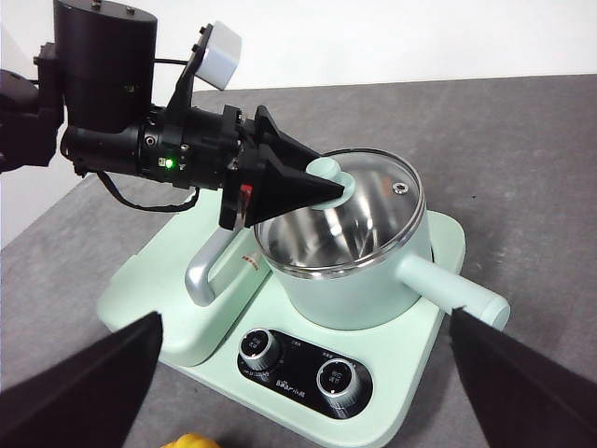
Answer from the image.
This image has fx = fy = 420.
Question: Compared with the spot now at the image centre, does the lid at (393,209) slip out of the picture later or earlier when the camera turns left?
Answer: Earlier.

Question: With y measured downward from the top of the image, whose center has the lower y number, the knob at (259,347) or the lid?
Answer: The lid.

Question: Which vertical line of a 3x3 composition grid lies farther from the lid: right or left?
Answer: Left.

